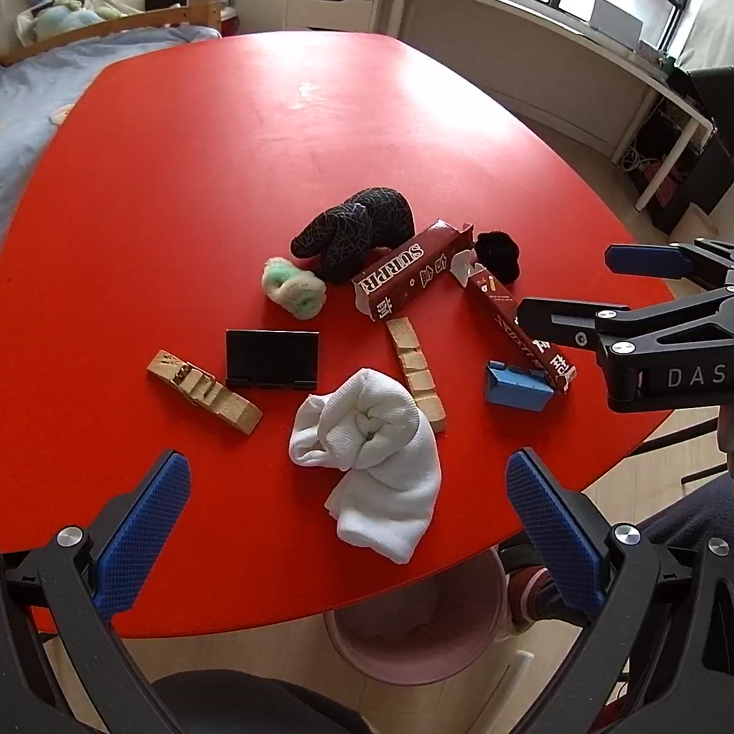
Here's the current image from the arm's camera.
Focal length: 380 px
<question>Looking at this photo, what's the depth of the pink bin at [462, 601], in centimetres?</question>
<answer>41.3</answer>
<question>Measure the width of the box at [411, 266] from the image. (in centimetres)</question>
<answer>2.5</answer>
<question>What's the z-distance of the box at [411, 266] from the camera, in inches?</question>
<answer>7.5</answer>
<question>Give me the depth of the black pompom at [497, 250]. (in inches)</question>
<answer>8.1</answer>
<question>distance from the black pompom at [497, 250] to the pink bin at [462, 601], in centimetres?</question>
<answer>45.1</answer>
